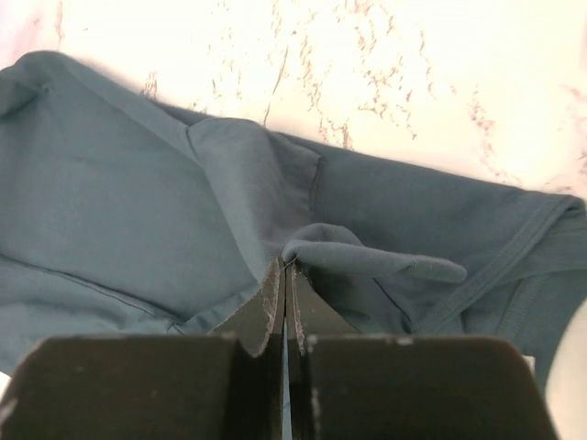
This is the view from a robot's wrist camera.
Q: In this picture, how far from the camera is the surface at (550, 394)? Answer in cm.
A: Roughly 20.4 centimetres.
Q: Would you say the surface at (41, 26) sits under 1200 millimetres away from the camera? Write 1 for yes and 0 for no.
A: 1
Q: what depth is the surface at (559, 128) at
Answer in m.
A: Roughly 0.230 metres.
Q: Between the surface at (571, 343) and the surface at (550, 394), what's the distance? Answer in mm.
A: Roughly 32 millimetres.
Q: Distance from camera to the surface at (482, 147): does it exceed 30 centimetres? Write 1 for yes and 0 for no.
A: 0
